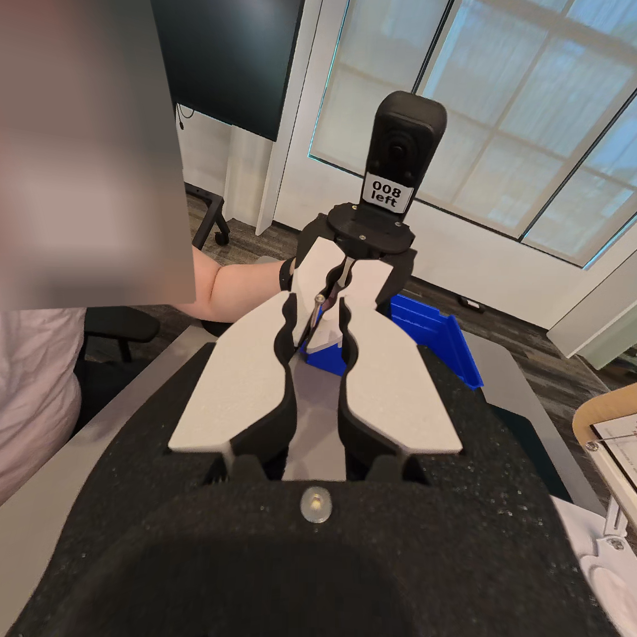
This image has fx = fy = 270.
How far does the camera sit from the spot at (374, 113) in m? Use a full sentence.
The z-distance from the camera to the spot at (374, 113) is 2.34 m.
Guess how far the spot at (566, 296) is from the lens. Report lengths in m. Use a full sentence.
The image puts the spot at (566, 296) at a depth of 2.82 m.
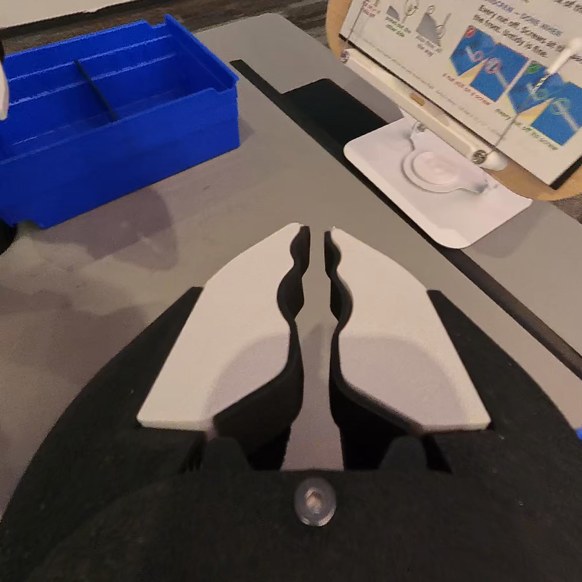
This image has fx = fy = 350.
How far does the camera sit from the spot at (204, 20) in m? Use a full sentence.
The z-distance from the camera to the spot at (204, 20) is 2.24 m.
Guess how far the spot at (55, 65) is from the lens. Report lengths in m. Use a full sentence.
The image puts the spot at (55, 65) at a depth of 0.47 m.
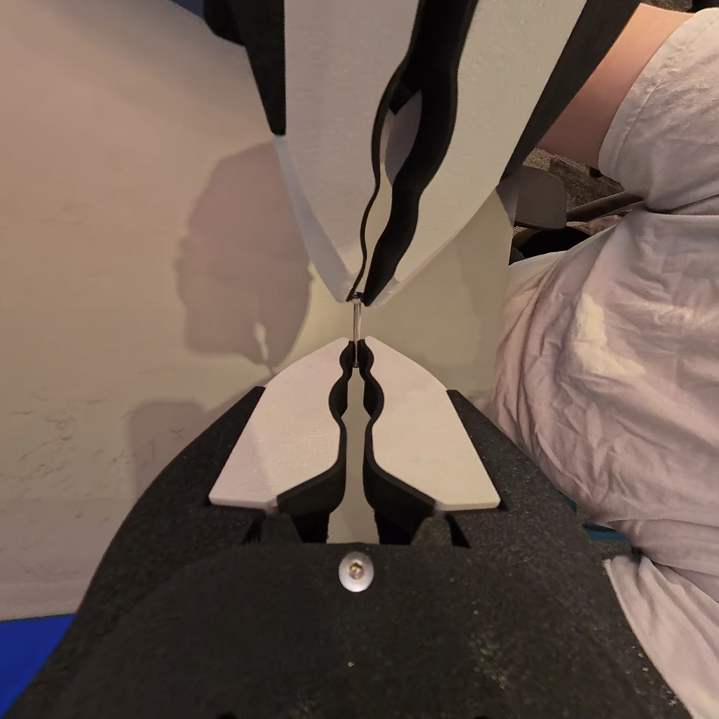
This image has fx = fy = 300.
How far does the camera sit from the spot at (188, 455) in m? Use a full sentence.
The z-distance from the camera to the spot at (188, 455) is 0.07 m.
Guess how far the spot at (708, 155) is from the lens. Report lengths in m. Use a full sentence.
The image puts the spot at (708, 155) at a depth of 0.21 m.
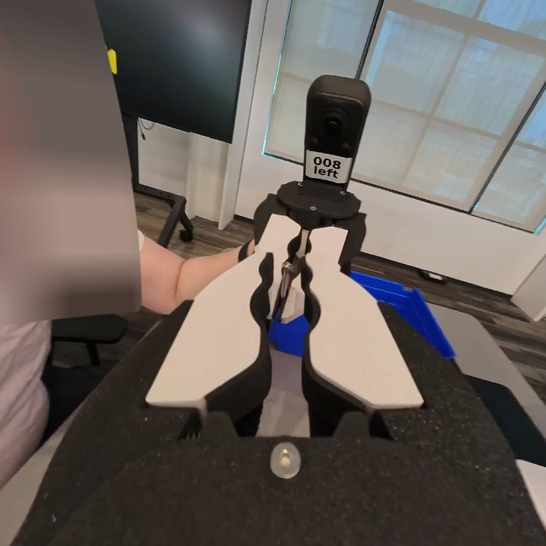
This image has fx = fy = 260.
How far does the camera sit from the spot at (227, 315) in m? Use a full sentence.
The z-distance from the camera to the spot at (227, 315) is 0.09 m.
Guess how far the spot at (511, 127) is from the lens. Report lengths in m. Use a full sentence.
The image puts the spot at (511, 127) at a depth of 2.30 m.
